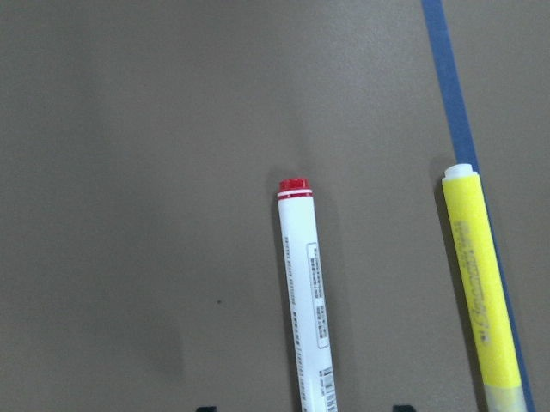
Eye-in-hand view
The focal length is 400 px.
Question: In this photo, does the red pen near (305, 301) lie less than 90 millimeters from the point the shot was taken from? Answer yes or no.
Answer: no

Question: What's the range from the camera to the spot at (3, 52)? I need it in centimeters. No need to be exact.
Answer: 19 centimeters

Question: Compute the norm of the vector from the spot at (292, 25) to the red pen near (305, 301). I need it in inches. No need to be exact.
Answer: 5 inches

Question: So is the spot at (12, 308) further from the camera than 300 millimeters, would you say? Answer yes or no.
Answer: no

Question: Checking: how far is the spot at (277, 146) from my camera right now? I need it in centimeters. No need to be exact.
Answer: 19 centimeters

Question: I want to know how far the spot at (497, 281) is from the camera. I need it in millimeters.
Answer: 172 millimeters

